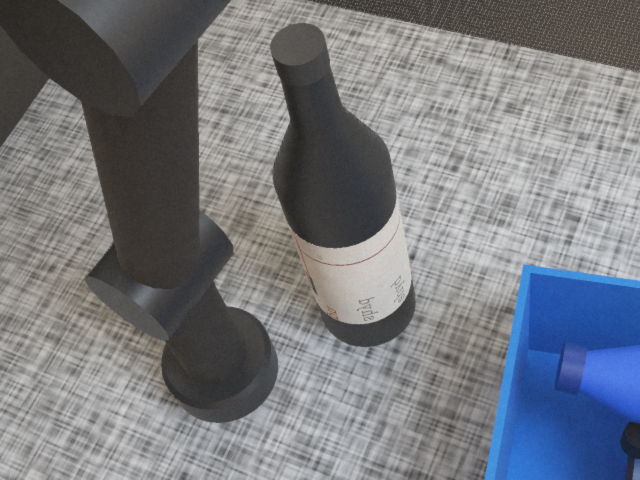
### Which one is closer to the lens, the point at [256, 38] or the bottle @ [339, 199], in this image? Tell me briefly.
The bottle @ [339, 199] is closer to the camera.

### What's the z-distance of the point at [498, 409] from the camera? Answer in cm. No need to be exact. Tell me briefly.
Around 59 centimeters.

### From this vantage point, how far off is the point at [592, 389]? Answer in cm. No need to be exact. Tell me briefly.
It's 59 centimeters away.

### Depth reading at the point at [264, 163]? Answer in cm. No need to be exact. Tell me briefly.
Estimated at 87 centimeters.

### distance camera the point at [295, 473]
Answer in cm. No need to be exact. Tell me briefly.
I'd estimate 72 centimeters.

